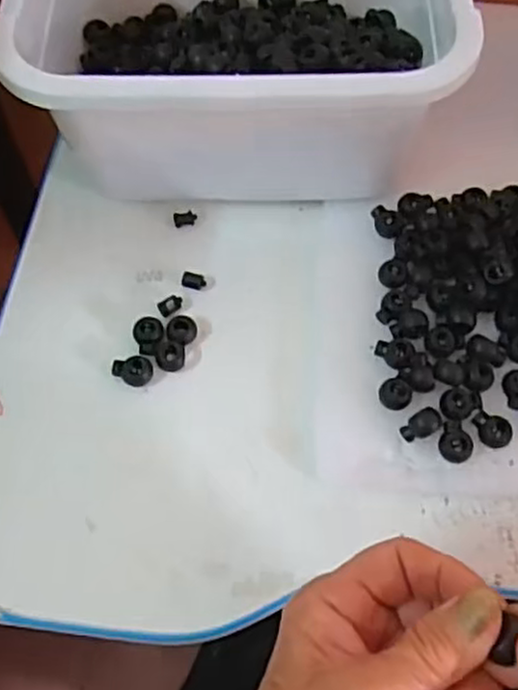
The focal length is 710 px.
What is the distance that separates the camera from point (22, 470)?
0.385 metres

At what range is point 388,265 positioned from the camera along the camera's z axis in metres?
0.428

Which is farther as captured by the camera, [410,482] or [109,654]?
[109,654]

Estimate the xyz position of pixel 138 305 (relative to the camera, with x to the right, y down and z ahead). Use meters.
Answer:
(-0.072, -0.023, 0.425)

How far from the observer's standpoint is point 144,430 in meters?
0.397

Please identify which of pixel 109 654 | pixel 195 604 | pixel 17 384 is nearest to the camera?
pixel 195 604

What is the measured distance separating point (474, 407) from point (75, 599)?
0.230m

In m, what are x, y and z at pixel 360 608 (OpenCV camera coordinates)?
(0.039, 0.100, 0.278)

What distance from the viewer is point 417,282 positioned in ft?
1.381

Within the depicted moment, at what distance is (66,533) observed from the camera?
37.2 centimetres

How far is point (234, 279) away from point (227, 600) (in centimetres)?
18.3

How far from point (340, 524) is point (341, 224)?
0.183 m

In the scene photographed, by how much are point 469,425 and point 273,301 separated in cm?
13.2

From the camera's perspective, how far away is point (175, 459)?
1.284ft

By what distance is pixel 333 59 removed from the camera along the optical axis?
0.394 meters

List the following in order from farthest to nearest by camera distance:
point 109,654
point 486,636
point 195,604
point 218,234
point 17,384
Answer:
point 109,654
point 218,234
point 17,384
point 195,604
point 486,636

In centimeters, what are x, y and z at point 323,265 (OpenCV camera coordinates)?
(4.0, -4.9, 43.6)

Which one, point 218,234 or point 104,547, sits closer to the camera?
point 104,547

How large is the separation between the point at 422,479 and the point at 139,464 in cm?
15.4

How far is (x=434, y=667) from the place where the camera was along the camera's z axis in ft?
0.817

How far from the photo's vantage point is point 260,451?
0.390m
